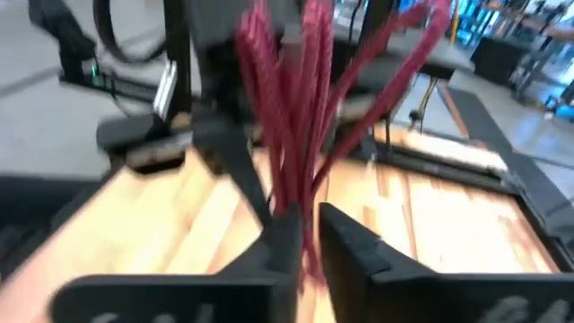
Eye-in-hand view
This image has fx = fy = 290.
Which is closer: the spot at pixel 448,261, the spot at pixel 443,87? The spot at pixel 448,261.
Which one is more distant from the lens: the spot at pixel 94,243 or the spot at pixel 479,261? The spot at pixel 479,261.
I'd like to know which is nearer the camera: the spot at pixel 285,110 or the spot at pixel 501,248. The spot at pixel 285,110.
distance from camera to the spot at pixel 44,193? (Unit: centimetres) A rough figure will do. 41 centimetres.
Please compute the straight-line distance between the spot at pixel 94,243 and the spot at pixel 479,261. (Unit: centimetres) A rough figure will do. 55 centimetres.
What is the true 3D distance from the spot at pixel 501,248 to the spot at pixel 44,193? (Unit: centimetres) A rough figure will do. 71 centimetres.
